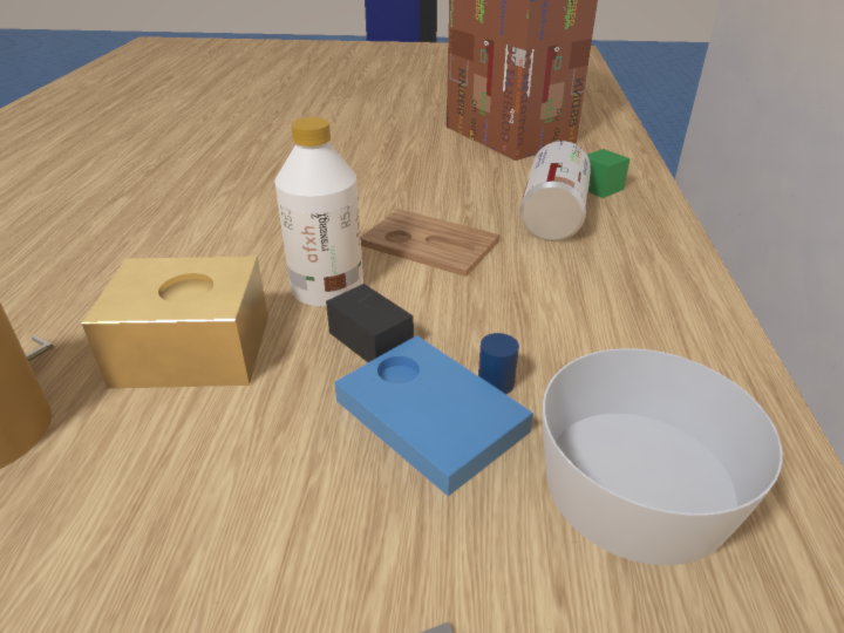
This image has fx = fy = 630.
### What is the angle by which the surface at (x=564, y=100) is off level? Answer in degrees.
90

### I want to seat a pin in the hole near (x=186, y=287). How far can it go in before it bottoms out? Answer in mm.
6

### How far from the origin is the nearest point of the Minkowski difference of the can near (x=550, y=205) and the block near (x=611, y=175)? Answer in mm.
15

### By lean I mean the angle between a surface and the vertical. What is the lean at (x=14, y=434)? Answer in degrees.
0

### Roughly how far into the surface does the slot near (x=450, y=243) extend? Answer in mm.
5

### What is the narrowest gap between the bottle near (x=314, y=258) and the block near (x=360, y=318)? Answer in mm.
27

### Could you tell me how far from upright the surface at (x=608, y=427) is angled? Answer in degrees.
90

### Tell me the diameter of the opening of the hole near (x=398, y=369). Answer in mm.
31

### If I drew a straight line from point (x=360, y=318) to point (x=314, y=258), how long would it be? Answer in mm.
78

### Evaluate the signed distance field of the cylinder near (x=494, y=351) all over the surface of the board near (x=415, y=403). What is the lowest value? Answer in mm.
6

